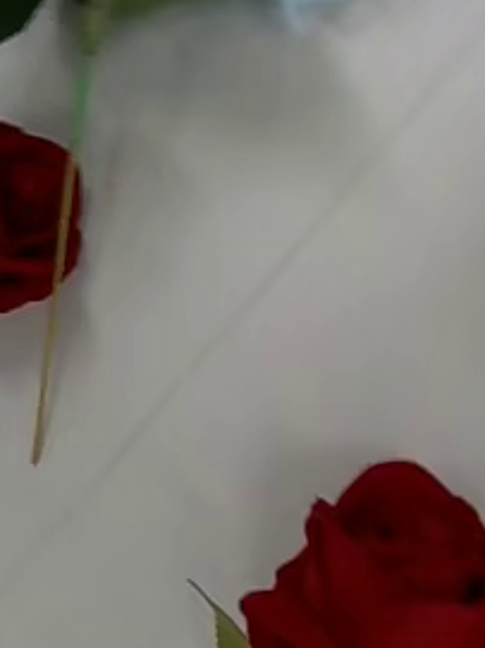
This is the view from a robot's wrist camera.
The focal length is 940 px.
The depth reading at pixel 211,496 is 35 centimetres.
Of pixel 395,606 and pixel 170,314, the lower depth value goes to pixel 395,606.
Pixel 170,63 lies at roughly 38 centimetres from the camera.
